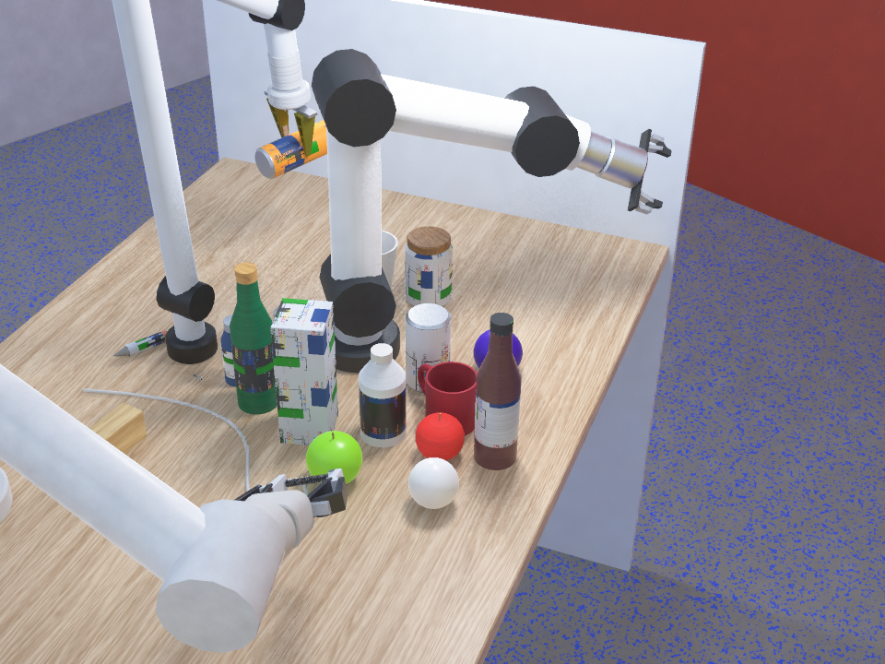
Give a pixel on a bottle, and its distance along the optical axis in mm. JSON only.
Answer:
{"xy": [252, 345], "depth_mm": 1676}

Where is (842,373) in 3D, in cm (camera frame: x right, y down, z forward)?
(106.5, 10.9, 321.2)

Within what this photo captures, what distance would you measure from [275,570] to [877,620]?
171.8 centimetres

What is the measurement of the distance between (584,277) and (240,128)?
30.21 inches

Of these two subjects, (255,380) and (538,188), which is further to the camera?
(538,188)

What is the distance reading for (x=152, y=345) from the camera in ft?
6.13

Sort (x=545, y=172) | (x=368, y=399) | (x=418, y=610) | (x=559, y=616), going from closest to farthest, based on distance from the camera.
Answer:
1. (x=418, y=610)
2. (x=368, y=399)
3. (x=545, y=172)
4. (x=559, y=616)

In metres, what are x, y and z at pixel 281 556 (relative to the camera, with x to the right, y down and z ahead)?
(-0.167, 0.233, 1.249)

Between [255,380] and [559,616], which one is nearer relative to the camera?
[255,380]

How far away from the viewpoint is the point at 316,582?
148.1 centimetres

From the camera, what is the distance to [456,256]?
211.0cm

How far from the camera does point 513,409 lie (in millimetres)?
1602

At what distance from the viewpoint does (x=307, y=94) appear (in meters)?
1.88

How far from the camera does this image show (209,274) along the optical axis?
2054 mm

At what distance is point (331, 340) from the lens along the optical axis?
5.392 feet

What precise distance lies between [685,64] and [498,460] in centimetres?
75.6

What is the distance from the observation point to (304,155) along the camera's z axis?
1932 millimetres

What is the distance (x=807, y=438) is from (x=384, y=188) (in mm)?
1335
